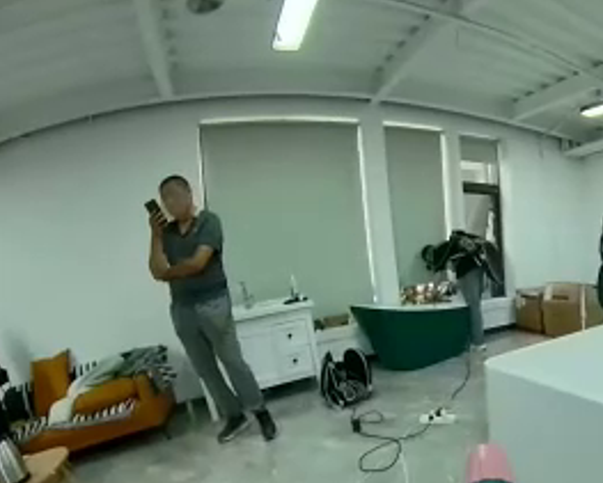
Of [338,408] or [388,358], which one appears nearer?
[338,408]

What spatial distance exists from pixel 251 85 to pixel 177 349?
7.912 ft

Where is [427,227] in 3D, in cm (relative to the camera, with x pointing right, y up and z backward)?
(141.5, 21.4, -404.4)

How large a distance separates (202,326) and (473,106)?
360.8 centimetres

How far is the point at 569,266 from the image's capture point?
4.25 meters

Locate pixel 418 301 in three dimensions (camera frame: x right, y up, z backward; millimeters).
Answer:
(1245, -617, -3727)

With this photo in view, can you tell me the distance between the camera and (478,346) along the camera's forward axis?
332.2cm

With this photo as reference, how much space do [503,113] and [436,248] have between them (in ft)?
6.30

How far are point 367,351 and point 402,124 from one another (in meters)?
2.57

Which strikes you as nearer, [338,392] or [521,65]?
[338,392]

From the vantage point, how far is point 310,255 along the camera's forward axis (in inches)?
150.21

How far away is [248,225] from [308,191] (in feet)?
2.22

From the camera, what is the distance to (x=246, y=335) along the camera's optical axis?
2.98 meters

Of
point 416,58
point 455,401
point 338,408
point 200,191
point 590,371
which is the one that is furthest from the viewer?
point 200,191

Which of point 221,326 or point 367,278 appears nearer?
point 221,326

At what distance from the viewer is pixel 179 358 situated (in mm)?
3343

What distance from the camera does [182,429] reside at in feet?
9.16

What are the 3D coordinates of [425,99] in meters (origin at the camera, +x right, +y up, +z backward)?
(1.183, 1.599, -3.790)

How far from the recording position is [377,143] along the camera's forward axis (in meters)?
4.00

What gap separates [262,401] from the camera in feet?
7.83

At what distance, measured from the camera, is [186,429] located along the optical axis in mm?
2763

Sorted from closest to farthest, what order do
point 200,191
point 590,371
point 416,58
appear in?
point 590,371
point 416,58
point 200,191

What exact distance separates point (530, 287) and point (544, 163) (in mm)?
1860
